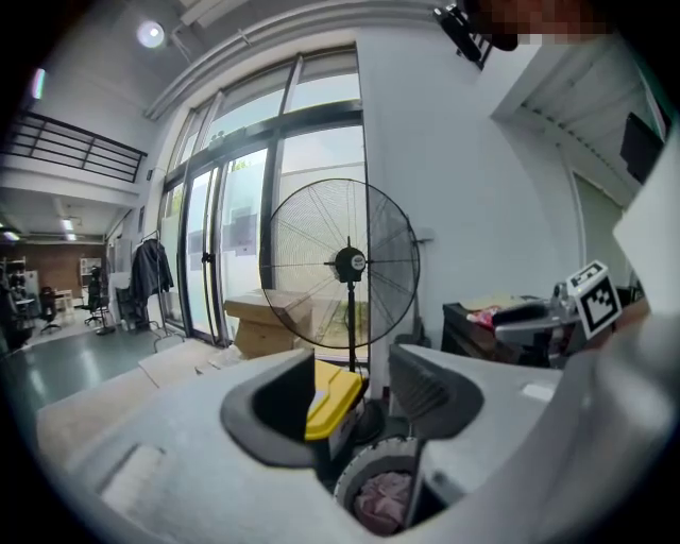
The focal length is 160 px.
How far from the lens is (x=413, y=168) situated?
3.098ft

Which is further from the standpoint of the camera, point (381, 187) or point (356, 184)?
point (381, 187)

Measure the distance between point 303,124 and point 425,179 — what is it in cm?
142.4

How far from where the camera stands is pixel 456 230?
0.93 meters

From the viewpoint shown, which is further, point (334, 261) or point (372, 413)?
point (372, 413)

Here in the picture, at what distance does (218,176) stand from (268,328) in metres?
1.98

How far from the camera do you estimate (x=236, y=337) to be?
0.97 m

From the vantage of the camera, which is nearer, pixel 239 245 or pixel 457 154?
pixel 457 154

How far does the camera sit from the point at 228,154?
4.882 ft

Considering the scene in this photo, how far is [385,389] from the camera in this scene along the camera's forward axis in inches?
40.70

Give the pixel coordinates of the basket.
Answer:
(363, 471)

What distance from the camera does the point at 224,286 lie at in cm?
159.8

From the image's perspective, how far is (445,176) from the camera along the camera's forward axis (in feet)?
3.00

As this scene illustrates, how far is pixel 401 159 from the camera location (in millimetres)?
952

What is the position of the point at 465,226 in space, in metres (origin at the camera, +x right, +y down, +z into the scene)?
(0.799, -0.289, 0.915)

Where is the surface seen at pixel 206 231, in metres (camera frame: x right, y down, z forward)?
(-1.700, -0.471, 1.561)

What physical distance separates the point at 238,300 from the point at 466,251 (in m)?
1.57

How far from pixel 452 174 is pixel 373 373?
59.98 inches
